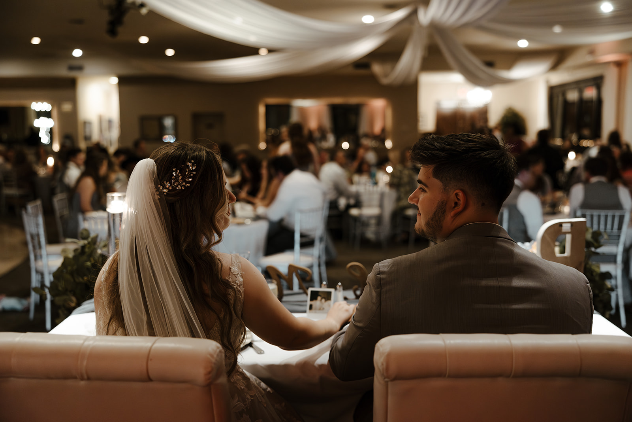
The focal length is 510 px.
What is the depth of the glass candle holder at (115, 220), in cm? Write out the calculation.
Opposite edges: (112, 192), (112, 253)
Physical size ≈ 25.0 cm
Size in the image = 253 - 192 = 61 px
Distance = focal length × physical size / size in the image = 510 × 25.0 / 61 = 209.0 cm
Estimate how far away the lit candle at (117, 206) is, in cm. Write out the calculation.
Opposite edges: (106, 206), (125, 206)
Physical size ≈ 7.6 cm
Size in the image = 125 - 106 = 19 px
Distance = focal length × physical size / size in the image = 510 × 7.6 / 19 = 204.0 cm
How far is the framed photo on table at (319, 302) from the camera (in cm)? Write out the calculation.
Opposite edges: (321, 287), (321, 317)
Physical size ≈ 10.7 cm
Size in the image = 317 - 287 = 30 px
Distance = focal length × physical size / size in the image = 510 × 10.7 / 30 = 181.9 cm
